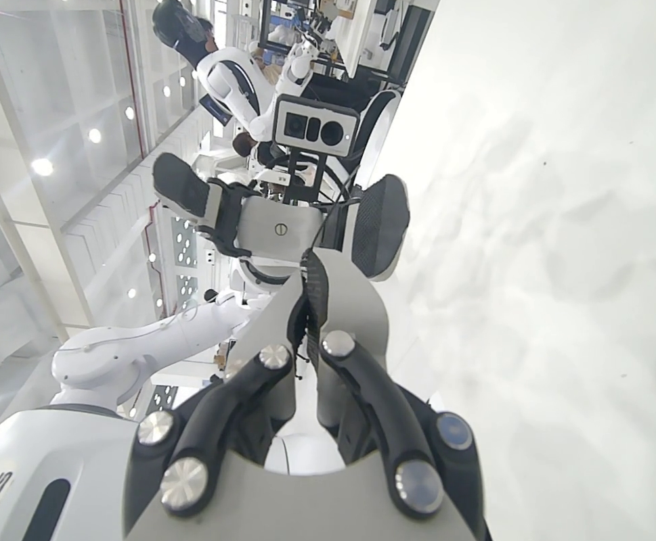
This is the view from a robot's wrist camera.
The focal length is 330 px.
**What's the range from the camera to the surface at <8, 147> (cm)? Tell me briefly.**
It's about 296 centimeters away.

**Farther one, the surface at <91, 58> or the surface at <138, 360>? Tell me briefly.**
The surface at <91, 58>, I'd say.

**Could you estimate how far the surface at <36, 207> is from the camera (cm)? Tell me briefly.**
Maybe 335 centimeters.

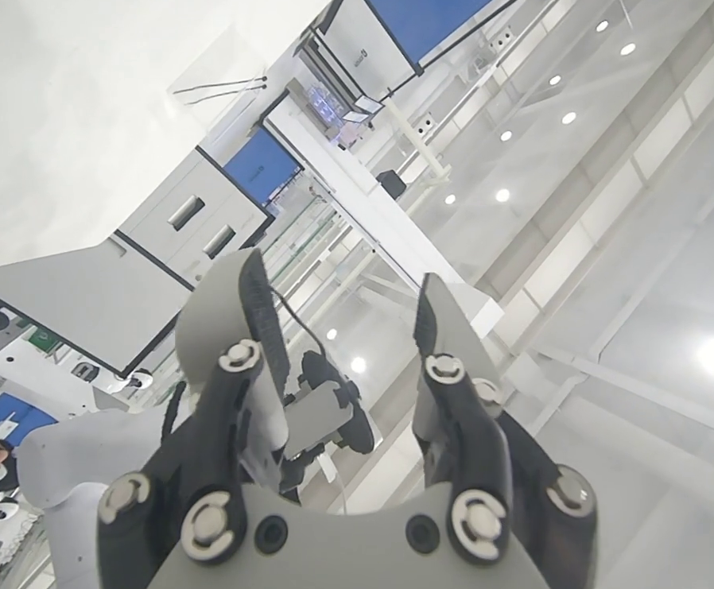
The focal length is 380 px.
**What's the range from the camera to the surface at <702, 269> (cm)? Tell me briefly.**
It's about 334 centimeters away.

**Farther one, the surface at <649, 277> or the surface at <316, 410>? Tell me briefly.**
The surface at <649, 277>, I'd say.

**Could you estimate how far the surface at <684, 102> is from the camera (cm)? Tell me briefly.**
Maybe 381 centimeters.

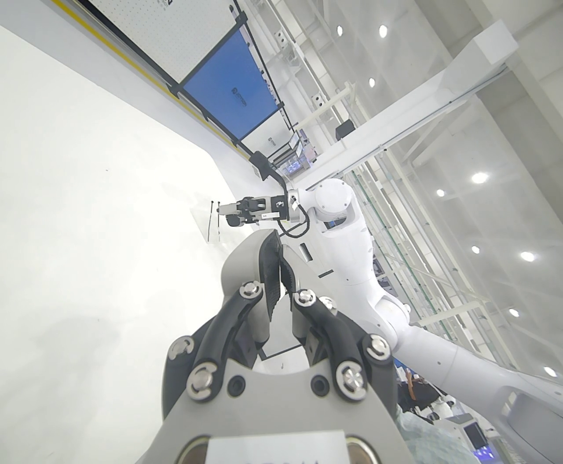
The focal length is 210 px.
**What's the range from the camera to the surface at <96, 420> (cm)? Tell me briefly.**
It's about 17 centimeters away.

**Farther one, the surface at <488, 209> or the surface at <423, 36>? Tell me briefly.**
The surface at <488, 209>, I'd say.

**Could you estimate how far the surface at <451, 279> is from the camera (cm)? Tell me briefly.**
Maybe 404 centimeters.

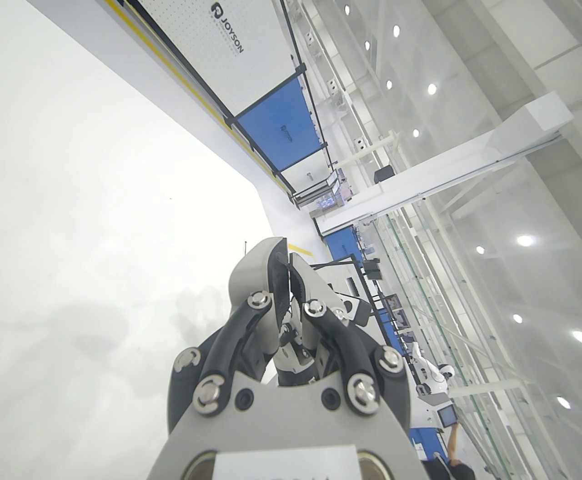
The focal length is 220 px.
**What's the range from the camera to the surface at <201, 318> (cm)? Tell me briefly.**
It's about 32 centimeters away.

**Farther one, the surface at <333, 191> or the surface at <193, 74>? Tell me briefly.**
The surface at <333, 191>, I'd say.

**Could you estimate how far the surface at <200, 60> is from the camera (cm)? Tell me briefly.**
Maybe 170 centimeters.

